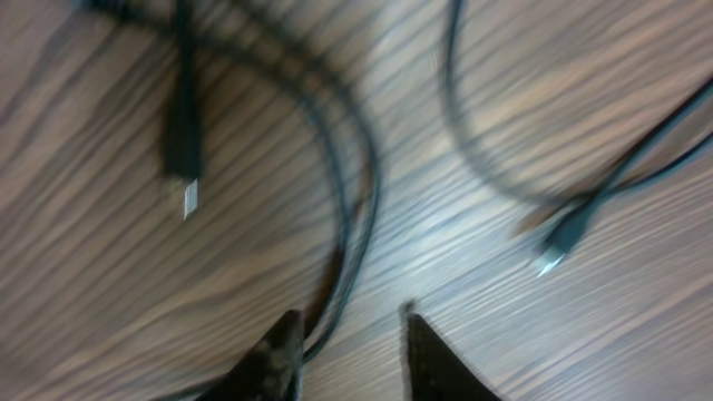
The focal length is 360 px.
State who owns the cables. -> Can't tell from the photo.
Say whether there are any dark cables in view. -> Yes, dark cables are lying on the surface.
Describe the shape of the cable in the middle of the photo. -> Long, thin and curved.
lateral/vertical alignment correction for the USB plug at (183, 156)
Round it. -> Getting the TCP in line with the USB plug at (183, 156) takes 7 centimetres to the left and 3 centimetres up.
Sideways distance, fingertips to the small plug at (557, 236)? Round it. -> Lining my fingers up with the small plug at (557, 236) takes a sideways move of 10 centimetres to the right.
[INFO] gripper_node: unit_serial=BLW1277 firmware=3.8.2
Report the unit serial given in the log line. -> BLW1277
